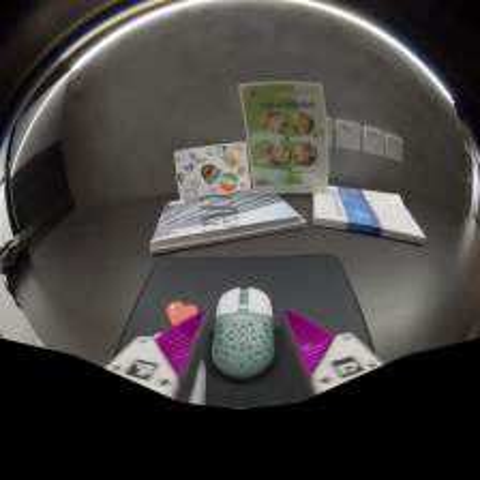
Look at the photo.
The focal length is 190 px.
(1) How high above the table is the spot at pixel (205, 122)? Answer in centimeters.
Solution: approximately 22.2 centimetres
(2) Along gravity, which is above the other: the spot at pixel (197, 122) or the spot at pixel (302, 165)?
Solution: the spot at pixel (197, 122)
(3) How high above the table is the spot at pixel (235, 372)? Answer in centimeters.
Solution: approximately 2.5 centimetres
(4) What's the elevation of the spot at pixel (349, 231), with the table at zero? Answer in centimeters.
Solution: approximately 0.0 centimetres
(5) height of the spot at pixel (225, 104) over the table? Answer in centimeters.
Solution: approximately 27.4 centimetres
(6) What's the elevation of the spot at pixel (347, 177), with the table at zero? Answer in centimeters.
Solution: approximately 5.1 centimetres
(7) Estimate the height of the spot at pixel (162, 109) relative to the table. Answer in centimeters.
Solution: approximately 29.9 centimetres
